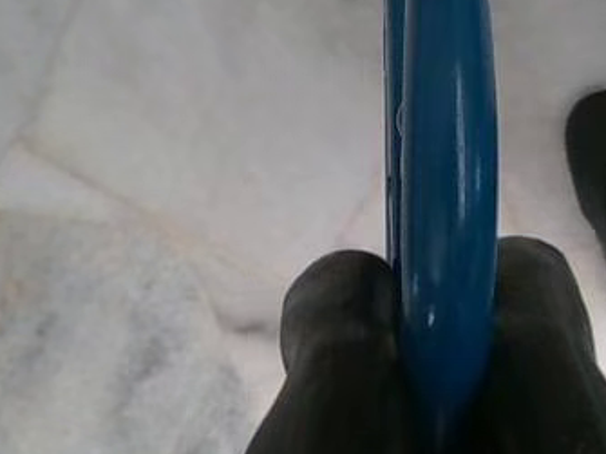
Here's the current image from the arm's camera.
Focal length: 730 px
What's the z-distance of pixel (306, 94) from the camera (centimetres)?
62.7 cm.
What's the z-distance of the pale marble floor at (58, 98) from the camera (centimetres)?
69.1 cm.
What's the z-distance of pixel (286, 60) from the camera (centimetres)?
62.6 cm.
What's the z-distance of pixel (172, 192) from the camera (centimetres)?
67.8 cm.
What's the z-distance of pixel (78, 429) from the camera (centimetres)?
75.5 cm.
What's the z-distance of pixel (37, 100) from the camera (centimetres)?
69.8 cm.
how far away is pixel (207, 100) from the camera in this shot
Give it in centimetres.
65.2 cm.
